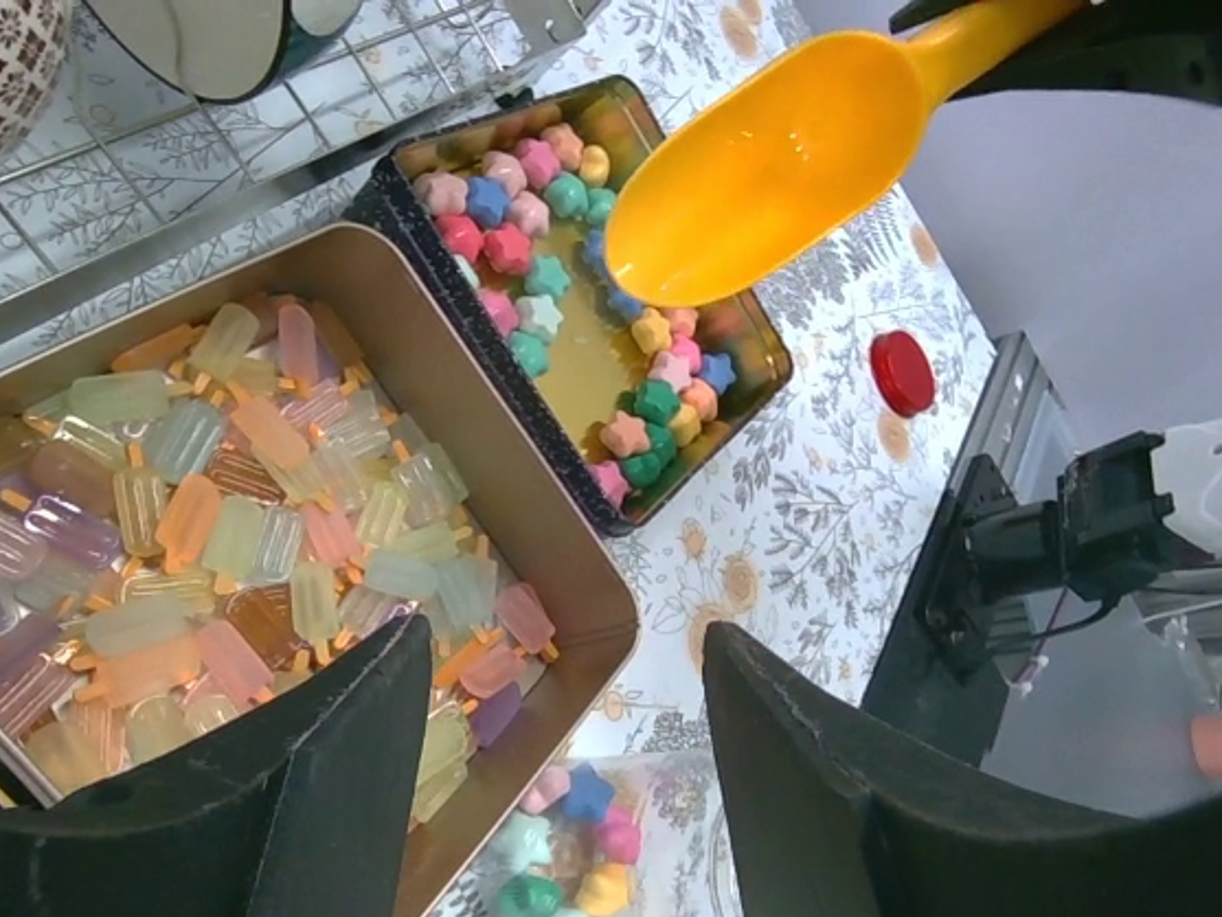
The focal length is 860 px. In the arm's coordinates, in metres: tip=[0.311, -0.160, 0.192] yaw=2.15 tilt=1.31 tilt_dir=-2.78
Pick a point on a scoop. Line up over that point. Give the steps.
Scoop: pixel (812, 141)
Going straight down, the gripper lands at: (244, 732)
Gap right in the image: about 0.124 m
Gap up in the image: about 0.204 m
Image right, in the arm's axes = (cos(yaw), sin(yaw)) = (cos(2.15), sin(2.15)) = (-0.547, 0.837)
Image up, in the arm's axes = (-sin(yaw), cos(yaw)) = (-0.837, -0.547)
Move = gap right * image right + gap up * image up = 0.124 * (-0.547, 0.837) + 0.204 * (-0.837, -0.547) = (-0.239, -0.008) m
New position = tip + move = (0.311, -0.160) + (-0.239, -0.008) = (0.072, -0.168) m
Length of the move = sqrt((-0.239)^2 + (-0.008)^2) = 0.239 m
Lined up already (within 0.02 m)? 0.239 >= 0.02, so no
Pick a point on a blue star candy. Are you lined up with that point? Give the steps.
Blue star candy: pixel (586, 801)
Going straight down, the gripper lands at: (244, 732)
Gap right in the image: about 0.121 m
Gap up in the image: about -0.017 m
Image right, in the arm's axes = (cos(yaw), sin(yaw)) = (cos(2.15), sin(2.15)) = (-0.547, 0.837)
Image up, in the arm's axes = (-sin(yaw), cos(yaw)) = (-0.837, -0.547)
Move = gap right * image right + gap up * image up = 0.121 * (-0.547, 0.837) + (-0.017) * (-0.837, -0.547) = (-0.052, 0.111) m
New position = tip + move = (0.311, -0.160) + (-0.052, 0.111) = (0.259, -0.049) m
Length of the move = sqrt((-0.052)^2 + 0.111^2) = 0.123 m
Lined up (within 0.02 m)? 0.123 >= 0.02, so no
